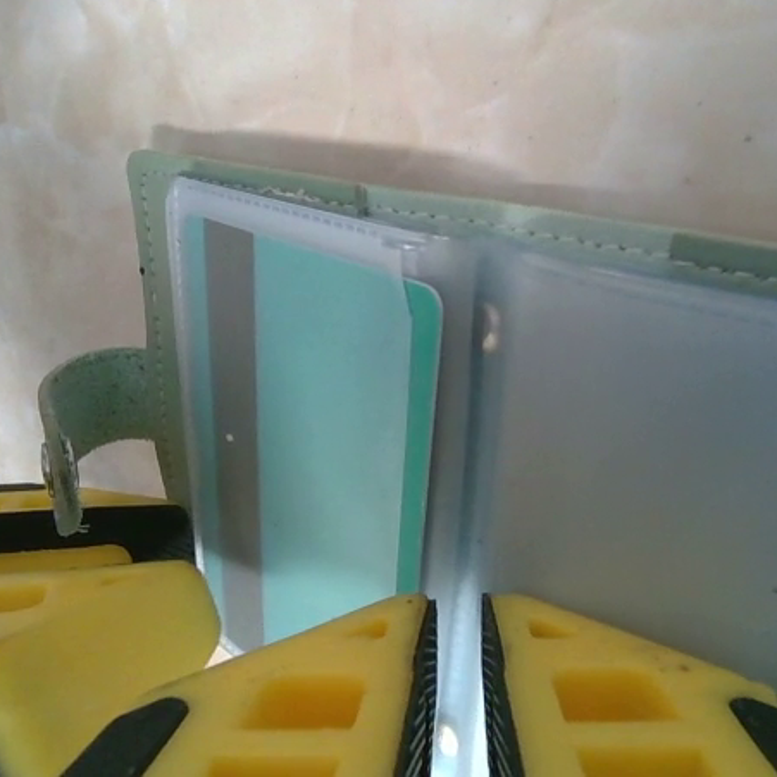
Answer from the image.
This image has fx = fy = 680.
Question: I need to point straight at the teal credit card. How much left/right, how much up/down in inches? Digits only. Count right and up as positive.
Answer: [-0.9, 1.1]

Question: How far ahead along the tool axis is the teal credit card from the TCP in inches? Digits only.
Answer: 1.2

